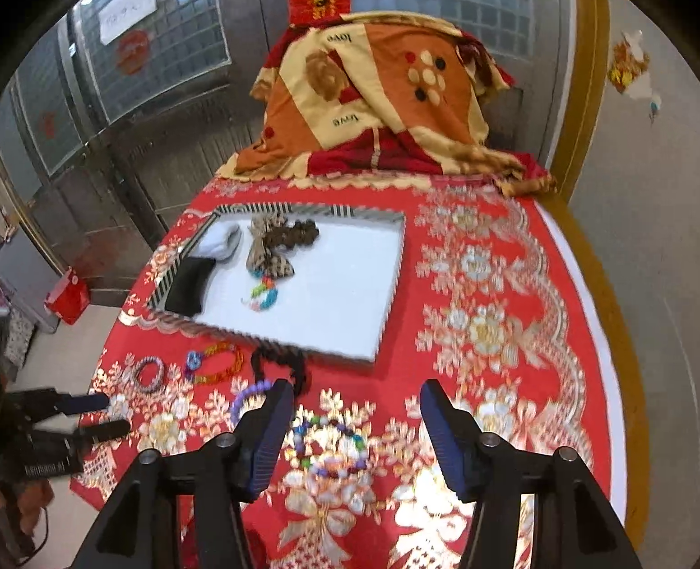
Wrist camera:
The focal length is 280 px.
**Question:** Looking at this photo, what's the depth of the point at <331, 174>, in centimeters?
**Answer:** 53 cm

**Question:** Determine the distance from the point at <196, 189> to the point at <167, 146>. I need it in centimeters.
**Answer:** 23 cm

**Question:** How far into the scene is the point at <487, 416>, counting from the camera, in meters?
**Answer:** 0.23 m

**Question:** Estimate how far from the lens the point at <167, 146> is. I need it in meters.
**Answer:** 0.79 m

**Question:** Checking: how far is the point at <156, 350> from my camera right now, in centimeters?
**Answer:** 31 cm

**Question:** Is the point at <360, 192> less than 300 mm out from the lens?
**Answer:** No

